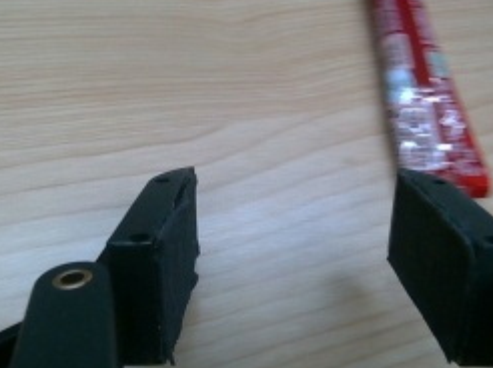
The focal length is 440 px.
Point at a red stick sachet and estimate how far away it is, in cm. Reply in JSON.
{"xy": [419, 89], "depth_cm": 14.6}
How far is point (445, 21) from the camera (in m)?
0.184
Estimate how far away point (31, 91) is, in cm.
13.6
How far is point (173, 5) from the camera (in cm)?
16.6
